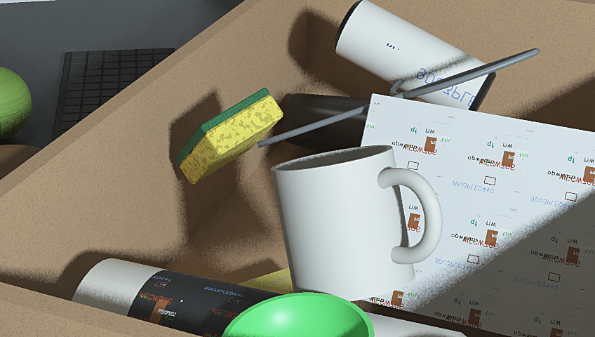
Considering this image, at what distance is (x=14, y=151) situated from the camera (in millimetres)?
756

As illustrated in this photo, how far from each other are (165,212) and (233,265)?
2.89 inches

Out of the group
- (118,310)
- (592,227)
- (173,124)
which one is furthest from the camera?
(173,124)

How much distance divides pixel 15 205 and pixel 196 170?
0.572 ft

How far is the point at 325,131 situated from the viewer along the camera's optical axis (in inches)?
39.16

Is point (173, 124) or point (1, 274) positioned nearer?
point (1, 274)

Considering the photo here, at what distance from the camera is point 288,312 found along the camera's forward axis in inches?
23.63

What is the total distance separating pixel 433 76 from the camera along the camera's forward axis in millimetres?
869

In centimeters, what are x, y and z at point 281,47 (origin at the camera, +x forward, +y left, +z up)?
(101.7, 1.6, 11.7)

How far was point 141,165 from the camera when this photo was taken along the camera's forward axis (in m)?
0.79

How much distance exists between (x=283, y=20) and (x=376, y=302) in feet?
1.14

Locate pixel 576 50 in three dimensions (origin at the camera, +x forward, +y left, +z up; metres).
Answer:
(0.975, -0.259, 0.109)

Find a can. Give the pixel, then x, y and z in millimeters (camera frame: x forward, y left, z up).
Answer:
(408,55), at (873, -92, 94)

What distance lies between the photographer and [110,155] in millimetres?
748

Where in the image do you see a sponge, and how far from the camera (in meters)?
(228, 135), 0.742 meters

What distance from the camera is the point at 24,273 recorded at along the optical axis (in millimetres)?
673

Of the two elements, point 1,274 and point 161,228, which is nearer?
point 1,274

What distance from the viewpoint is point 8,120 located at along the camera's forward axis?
1.04m

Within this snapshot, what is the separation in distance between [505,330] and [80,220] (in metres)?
0.31
